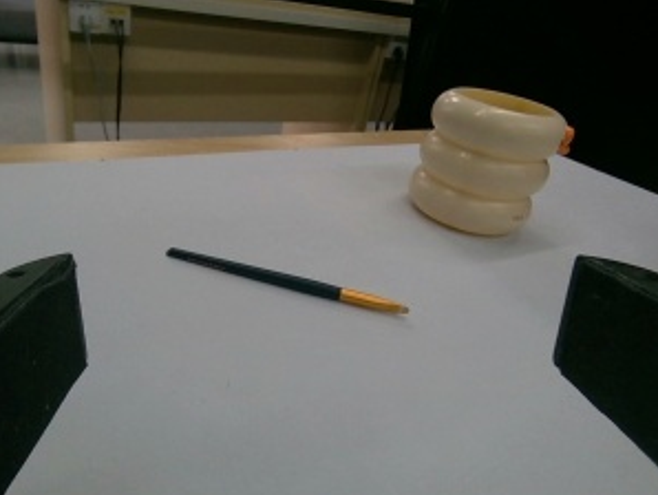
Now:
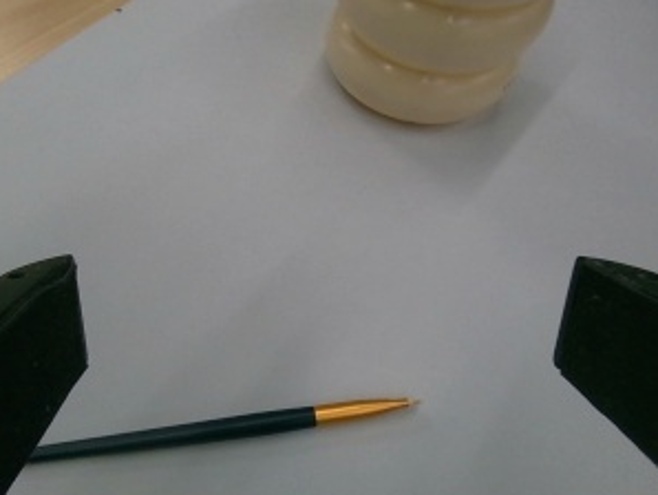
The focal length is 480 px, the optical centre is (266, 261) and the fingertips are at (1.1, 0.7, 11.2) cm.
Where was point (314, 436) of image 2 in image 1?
[336, 308]
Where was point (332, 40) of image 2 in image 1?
[413, 179]
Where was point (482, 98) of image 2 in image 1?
[501, 220]
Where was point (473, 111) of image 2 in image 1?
[494, 228]
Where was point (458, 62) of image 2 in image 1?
[484, 186]
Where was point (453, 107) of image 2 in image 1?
[480, 218]
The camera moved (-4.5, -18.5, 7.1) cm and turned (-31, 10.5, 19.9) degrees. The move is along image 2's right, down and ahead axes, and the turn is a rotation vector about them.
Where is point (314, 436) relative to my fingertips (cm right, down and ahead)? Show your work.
Match in image 1: (336, 308)
Lens distortion: small
Without the rotation = (336, 308) rotated by (31, -10.5, -19.9) degrees = (214, 25)
Parallax in y = 25 - 436 = -411 px
Pixels from centre = 25 - 261 = -236 px
Depth = (focal length · move down - pixels from centre · move ahead) / parallax = (480 · (-18.5) - (-236) · 7.1) / (-411) = (-8880 - (-1675.6)) / (-411) = -7204.4 / (-411) = 17.5 cm
Right of the camera = (x - centre x) · depth / focal length = (314 - 266) · 17.5 / 480 = 1.8 cm
Down from the camera = (y - centre y) · depth / focal length = (436 - 261) · 17.5 / 480 = 6.4 cm
Offset = (right, down, depth) - fingertips = (1.8, 6.4, 17.5) - (1.1, 0.7, 11.2) = (0.7, 5.7, 6.3) cm
Would the fingertips close on that exact spot? no
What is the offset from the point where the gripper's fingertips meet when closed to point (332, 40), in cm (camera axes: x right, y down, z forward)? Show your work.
Match in image 1: (413, 179)
Lens distortion: small
Without the rotation = (413, 179) rotated by (31, -10.5, -19.9) degrees = (251, -185)
Parallax in y = -185 - 40 = -225 px
Pixels from centre = -185 - 261 = -446 px
Depth = (focal length · move down - pixels from centre · move ahead) / parallax = (480 · (-18.5) - (-446) · 7.1) / (-225) = (-8880 - (-3166.6)) / (-225) = -5713.4 / (-225) = 25.4 cm
Right of the camera = (x - centre x) · depth / focal length = (332 - 266) · 25.4 / 480 = 3.5 cm
Down from the camera = (y - centre y) · depth / focal length = (40 - 261) · 25.4 / 480 = -11.7 cm
Offset = (right, down, depth) - fingertips = (3.5, -11.7, 25.4) - (1.1, 0.7, 11.2) = (2.4, -12.4, 14.2) cm
Would the fingertips close on that exact spot? no
